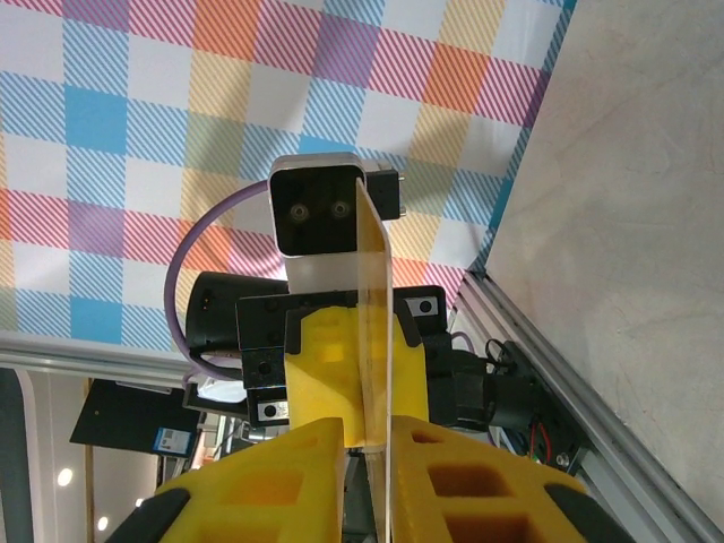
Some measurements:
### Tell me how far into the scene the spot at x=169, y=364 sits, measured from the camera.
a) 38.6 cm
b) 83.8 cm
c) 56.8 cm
b

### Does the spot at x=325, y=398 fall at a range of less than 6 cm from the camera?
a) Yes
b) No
b

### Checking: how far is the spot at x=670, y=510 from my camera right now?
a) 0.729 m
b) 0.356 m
b

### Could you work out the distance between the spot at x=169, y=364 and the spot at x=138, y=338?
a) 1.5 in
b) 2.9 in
b

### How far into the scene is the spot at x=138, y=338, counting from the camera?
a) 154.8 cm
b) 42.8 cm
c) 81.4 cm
c

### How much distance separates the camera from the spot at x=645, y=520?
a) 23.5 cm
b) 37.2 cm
b

